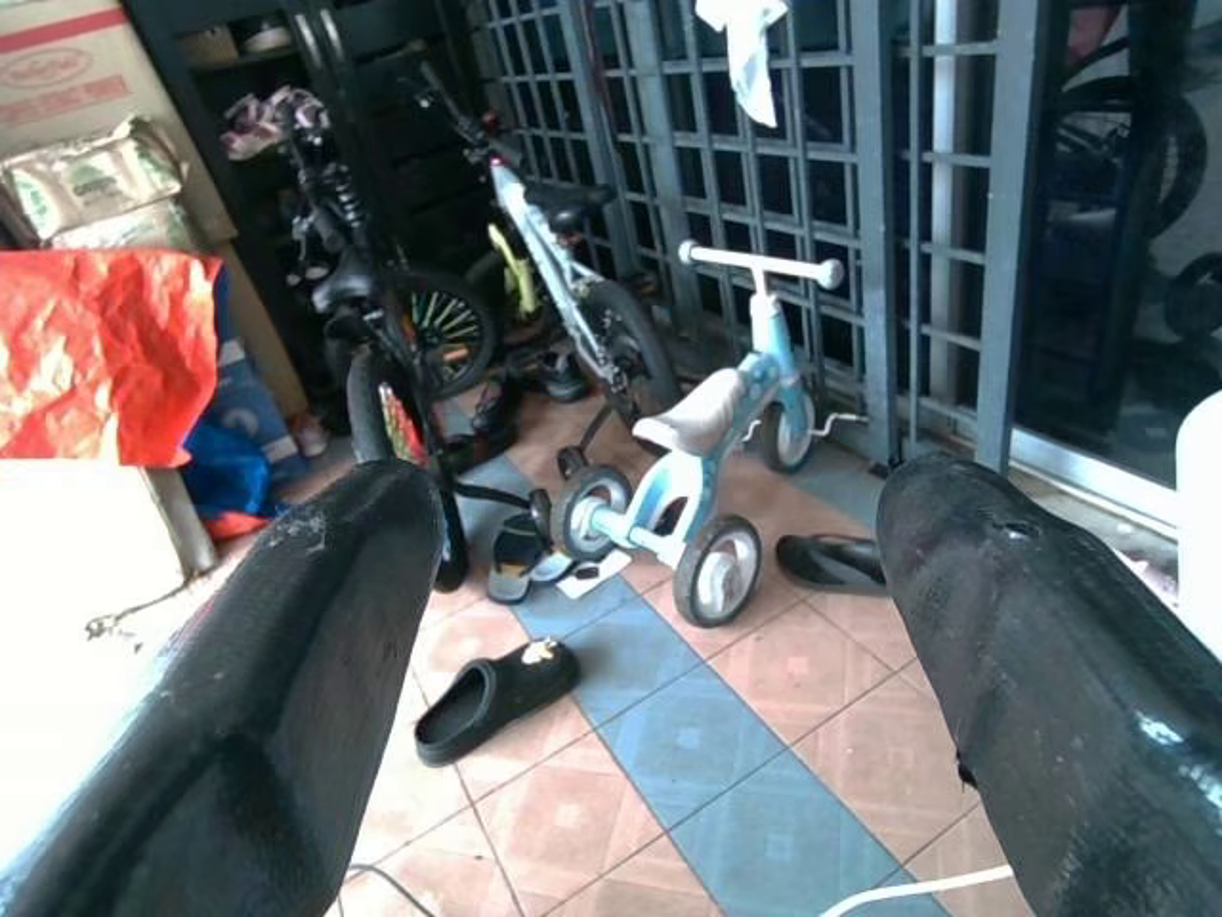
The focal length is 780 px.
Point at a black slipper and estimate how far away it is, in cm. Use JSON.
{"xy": [487, 694], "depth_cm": 109.4}
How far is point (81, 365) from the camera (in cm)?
147.4
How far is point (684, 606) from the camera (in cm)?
114.3
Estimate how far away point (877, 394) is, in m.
1.335
